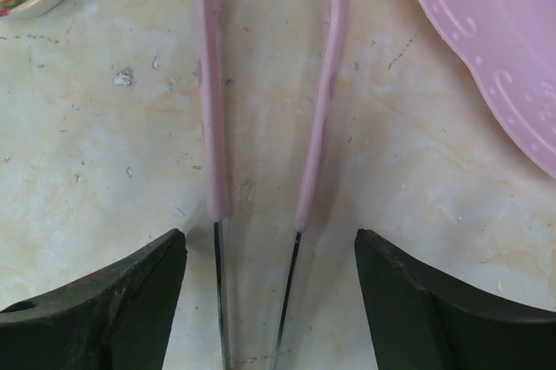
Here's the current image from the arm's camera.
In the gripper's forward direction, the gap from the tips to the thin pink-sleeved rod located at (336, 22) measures 6.8 centimeters.
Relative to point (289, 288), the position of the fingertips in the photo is higher.
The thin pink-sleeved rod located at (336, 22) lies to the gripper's right.
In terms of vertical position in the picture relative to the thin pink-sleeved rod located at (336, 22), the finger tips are further down.
